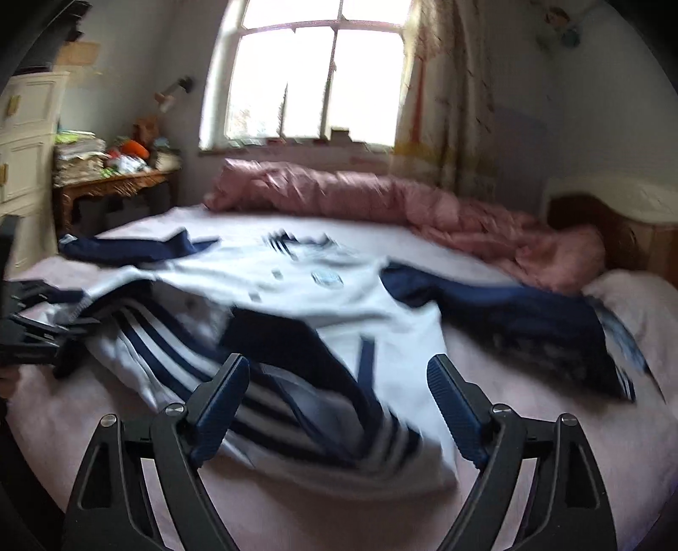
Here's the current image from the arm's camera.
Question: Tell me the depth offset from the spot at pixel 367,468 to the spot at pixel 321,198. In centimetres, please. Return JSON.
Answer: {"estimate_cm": 93.2}

